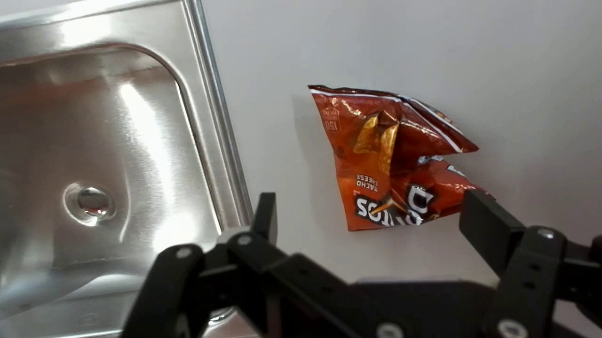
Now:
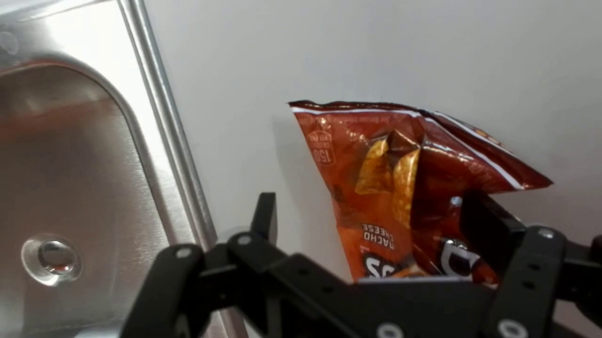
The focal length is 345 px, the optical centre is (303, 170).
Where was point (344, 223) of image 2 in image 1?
[342, 174]
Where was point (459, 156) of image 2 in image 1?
[423, 129]
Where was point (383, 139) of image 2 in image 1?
[375, 116]
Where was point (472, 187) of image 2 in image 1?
[430, 150]
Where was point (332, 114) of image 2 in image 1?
[340, 96]
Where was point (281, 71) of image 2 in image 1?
[301, 61]
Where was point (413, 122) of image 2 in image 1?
[395, 105]
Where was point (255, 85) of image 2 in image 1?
[281, 70]
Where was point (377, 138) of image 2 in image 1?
[371, 115]
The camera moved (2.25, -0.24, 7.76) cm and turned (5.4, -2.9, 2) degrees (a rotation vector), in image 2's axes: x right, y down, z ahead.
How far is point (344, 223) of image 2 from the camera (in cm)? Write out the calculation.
Match in image 1: (342, 174)
Lens distortion: small
Corrected for the turn = (342, 174) rotated by (-5.4, 2.9, -2) degrees = (361, 205)
Parallax in y = 205 - 223 = -18 px
Pixels from centre = 205 - 170 = 35 px
Depth = (focal length × move down - pixels from centre × move ahead) / parallax = (345 × (-0.24) - 35 × 7.76) / (-18) = (-82.8 - 271.6) / (-18) = -354.4 / (-18) = 19.7 cm
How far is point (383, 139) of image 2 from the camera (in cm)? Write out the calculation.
Match in image 1: (375, 116)
Lens distortion: small
Corrected for the turn = (375, 116) rotated by (-5.4, 2.9, -2) degrees = (391, 146)
Parallax in x = 391 - 383 = 8 px, too small to triangulate
Depth ≈ 16.3 cm
